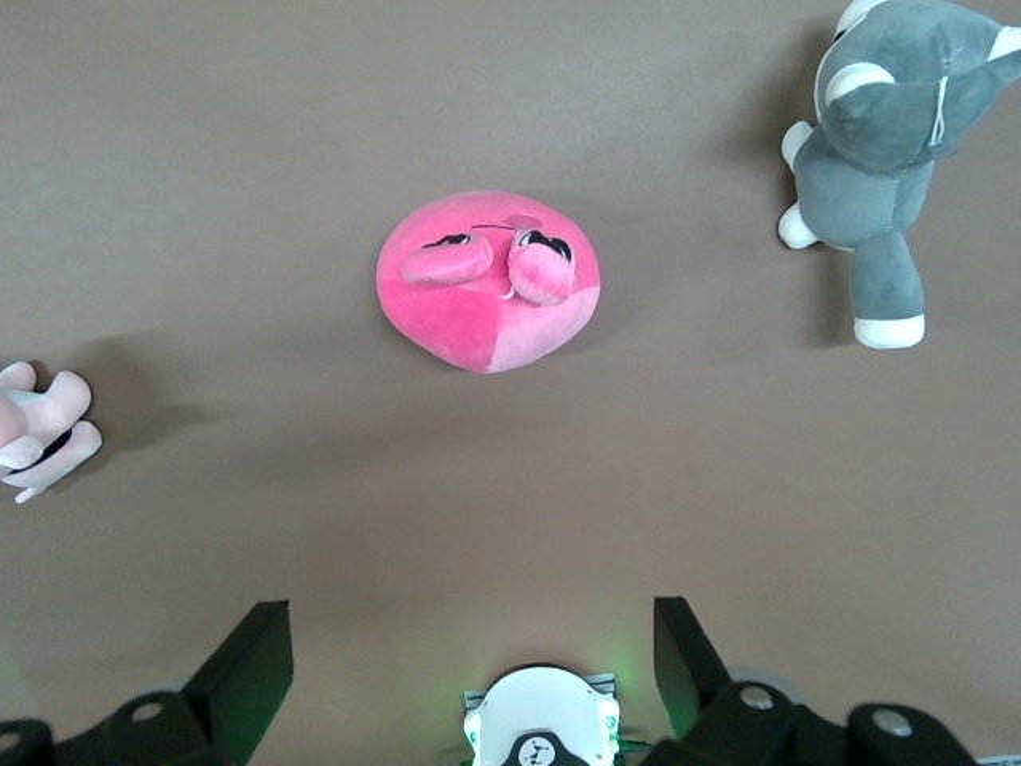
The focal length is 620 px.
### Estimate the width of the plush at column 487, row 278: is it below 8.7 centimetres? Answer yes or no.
No

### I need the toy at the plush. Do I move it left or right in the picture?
right

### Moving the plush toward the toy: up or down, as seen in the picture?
down

